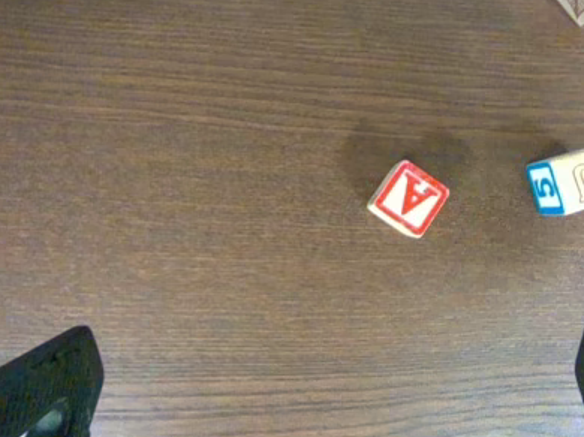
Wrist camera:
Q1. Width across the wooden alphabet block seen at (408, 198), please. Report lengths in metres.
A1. 0.031 m.

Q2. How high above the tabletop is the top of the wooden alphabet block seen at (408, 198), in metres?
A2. 0.032 m.

